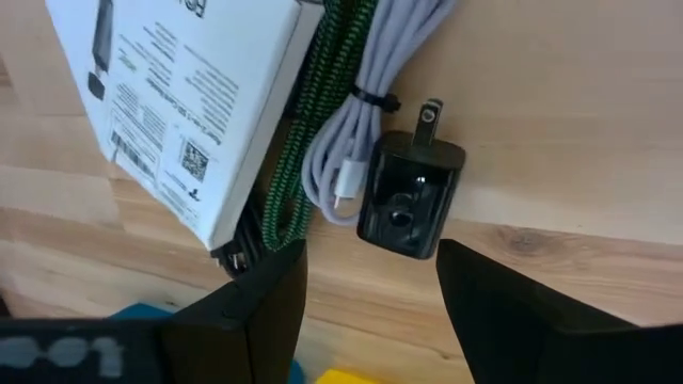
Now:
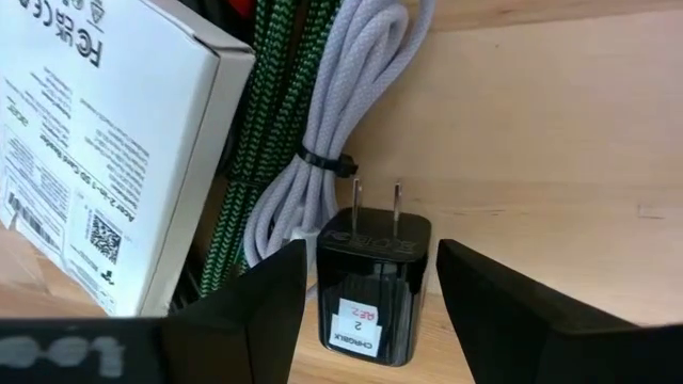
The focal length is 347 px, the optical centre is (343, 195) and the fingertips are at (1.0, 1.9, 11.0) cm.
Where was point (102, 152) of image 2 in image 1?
[199, 88]
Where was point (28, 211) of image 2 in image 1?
[128, 145]
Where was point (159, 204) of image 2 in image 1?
[243, 130]
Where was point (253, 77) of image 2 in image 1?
[319, 29]
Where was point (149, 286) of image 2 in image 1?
[226, 203]
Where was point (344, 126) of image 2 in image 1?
[391, 68]
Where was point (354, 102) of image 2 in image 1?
[401, 48]
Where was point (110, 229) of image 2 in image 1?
[200, 153]
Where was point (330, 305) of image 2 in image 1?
[372, 206]
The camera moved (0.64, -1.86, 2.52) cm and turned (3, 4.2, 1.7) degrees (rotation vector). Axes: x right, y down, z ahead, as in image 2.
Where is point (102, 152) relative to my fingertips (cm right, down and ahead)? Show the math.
In image 1: (199, 88)
Lens distortion: small
With the camera's turn undone = (199, 88) rotated by (-3, -4.2, -1.7) degrees = (168, 109)
Shift in x = 168 − 102 = 66 px
Pixels from centre = 168 − 343 = -175 px
Depth = (focal length × move right − pixels from centre × move ahead) / shift = (347 × 0.64 − (-175) × 2.52) / 66 = (222.08 − (-441)) / 66 = 663.08 / 66 = 10.0 cm
Right of the camera = (x − centre x) × depth / focal length = (102 − 343) × 10.0 / 347 = -6.9 cm
Down from the camera = (y − centre y) × depth / focal length = (152 − 195) × 10.0 / 347 = -1.2 cm
Offset = (right, down, depth) − fingertips = (-6.9, -1.2, 10.0) − (1.0, 1.9, 11.0) = (-7.9, -3.1, -1.0) cm
Between the fingers? no
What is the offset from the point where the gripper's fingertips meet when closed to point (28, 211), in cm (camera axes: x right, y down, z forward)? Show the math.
In image 1: (128, 145)
Lens distortion: small
With the camera's turn undone = (128, 145) rotated by (-3, -4.2, -1.7) degrees = (91, 168)
Shift in x = 91 − 28 = 63 px
Pixels from centre = 91 − 343 = -252 px
Depth = (focal length × move right − pixels from centre × move ahead) / shift = (347 × 0.64 − (-252) × 2.52) / 63 = (222.08 − (-635.04)) / 63 = 857.12 / 63 = 13.6 cm
Right of the camera ≈ -12.6 cm
Down from the camera ≈ 0.7 cm
Offset = (right, down, depth) − fingertips = (-12.6, 0.7, 13.6) − (1.0, 1.9, 11.0) = (-13.6, -1.2, 2.6) cm
Between the fingers? no
